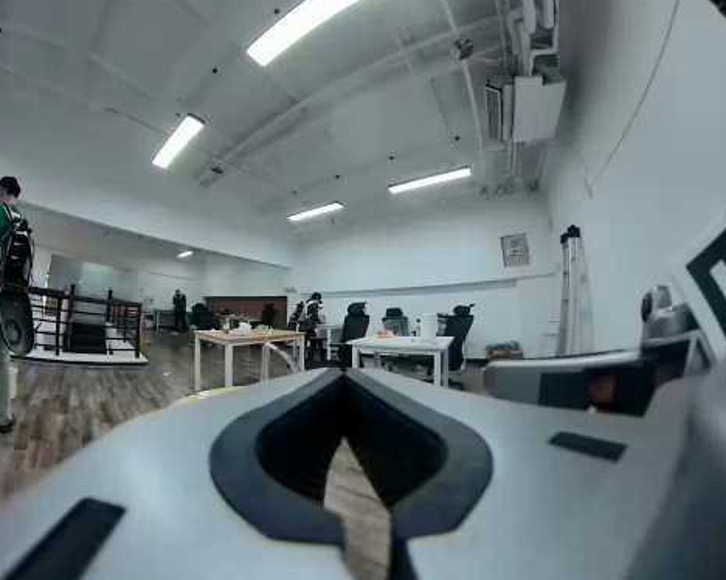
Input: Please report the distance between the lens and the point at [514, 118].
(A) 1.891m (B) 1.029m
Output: (A) 1.891m
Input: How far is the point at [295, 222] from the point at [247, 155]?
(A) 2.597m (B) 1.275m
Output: (A) 2.597m
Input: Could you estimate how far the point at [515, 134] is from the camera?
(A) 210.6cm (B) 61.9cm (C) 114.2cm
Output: (A) 210.6cm
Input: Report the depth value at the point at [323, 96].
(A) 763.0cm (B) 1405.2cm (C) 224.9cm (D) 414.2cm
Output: (C) 224.9cm
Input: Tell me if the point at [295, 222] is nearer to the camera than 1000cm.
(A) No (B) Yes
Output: (B) Yes
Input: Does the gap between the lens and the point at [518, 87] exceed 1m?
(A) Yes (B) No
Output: (A) Yes
